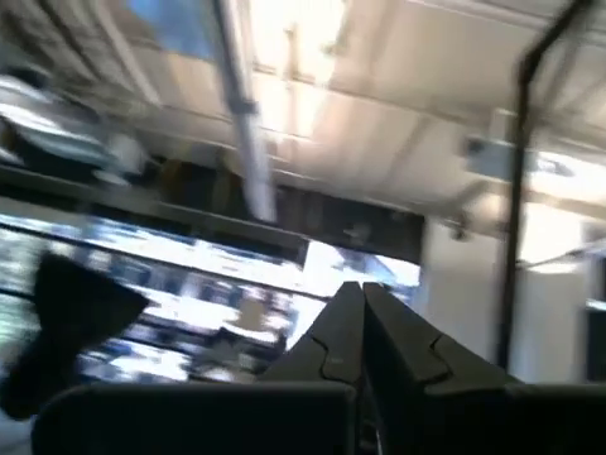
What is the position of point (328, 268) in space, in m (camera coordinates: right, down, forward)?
(0.284, 0.444, 4.417)

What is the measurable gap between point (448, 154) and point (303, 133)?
4.097 ft

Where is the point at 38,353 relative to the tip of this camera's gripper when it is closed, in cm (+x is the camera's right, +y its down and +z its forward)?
(-27.0, 10.1, 29.5)

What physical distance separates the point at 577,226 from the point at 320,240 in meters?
2.588

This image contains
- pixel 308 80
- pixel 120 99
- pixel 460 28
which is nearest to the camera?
pixel 460 28

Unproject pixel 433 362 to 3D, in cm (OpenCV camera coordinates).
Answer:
(2.1, 2.1, 6.3)

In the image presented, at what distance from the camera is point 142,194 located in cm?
459.4

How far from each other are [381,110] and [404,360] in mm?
3173

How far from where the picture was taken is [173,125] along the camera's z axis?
3.882 m

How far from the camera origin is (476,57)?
94.13 inches

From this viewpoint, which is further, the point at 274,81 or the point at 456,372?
the point at 274,81

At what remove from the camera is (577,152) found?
2.892 metres

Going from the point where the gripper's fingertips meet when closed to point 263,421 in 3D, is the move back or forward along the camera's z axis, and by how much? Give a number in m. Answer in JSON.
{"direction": "back", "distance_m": 0.073}

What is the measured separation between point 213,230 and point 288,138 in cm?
146.0

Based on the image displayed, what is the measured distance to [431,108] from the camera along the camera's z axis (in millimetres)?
2911

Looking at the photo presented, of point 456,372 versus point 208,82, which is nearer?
point 456,372

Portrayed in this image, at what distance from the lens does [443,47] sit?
2384 millimetres

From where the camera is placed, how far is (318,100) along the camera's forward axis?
3.082m

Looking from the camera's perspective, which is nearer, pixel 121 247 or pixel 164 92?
pixel 164 92

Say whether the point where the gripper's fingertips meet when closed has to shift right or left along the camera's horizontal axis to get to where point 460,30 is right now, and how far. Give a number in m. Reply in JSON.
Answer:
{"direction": "right", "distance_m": 0.867}

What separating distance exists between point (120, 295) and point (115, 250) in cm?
434.2

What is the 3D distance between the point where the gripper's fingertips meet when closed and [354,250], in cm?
440.2

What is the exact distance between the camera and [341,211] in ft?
15.120

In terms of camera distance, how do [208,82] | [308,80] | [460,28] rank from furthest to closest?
[208,82], [308,80], [460,28]

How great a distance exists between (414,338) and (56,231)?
199.67 inches

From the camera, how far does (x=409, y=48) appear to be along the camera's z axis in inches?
96.46

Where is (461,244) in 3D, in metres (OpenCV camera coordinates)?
(1.780, 0.192, 4.495)
